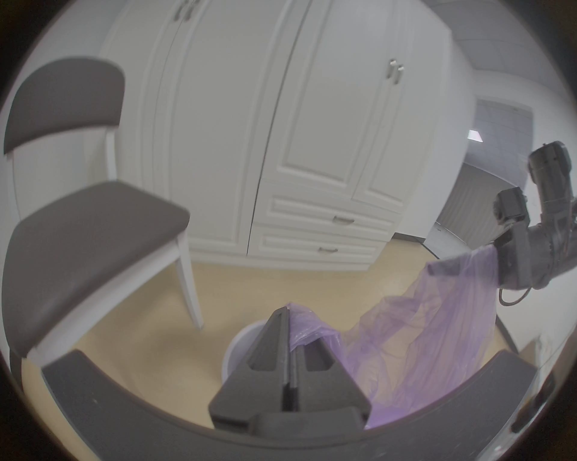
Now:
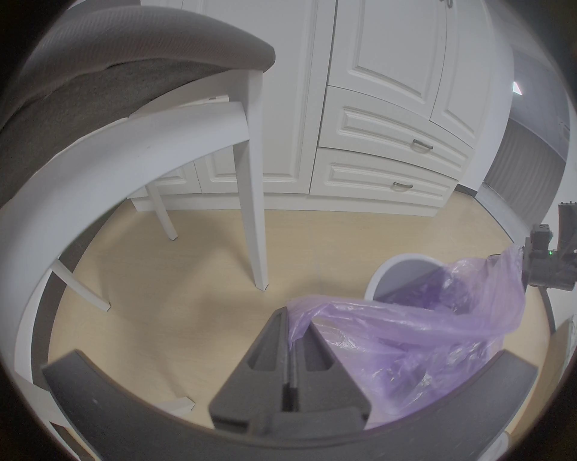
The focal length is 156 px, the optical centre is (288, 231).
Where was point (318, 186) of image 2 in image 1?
[254, 249]
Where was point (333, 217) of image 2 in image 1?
[267, 273]
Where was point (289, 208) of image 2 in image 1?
[232, 264]
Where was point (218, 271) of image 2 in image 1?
[168, 311]
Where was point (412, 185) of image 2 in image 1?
[337, 249]
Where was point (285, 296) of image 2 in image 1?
[215, 335]
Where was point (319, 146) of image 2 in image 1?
[253, 222]
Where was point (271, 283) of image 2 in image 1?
[206, 324]
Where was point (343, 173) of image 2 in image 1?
[273, 241]
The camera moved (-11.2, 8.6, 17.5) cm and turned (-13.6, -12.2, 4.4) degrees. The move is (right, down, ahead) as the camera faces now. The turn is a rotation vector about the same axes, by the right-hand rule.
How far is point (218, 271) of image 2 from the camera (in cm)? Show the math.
Match in image 1: (168, 311)
Lens distortion: too large to triangulate
Depth: about 41.1 cm
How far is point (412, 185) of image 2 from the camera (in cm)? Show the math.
Match in image 1: (337, 249)
Lens distortion: too large to triangulate
Depth: about 54.7 cm
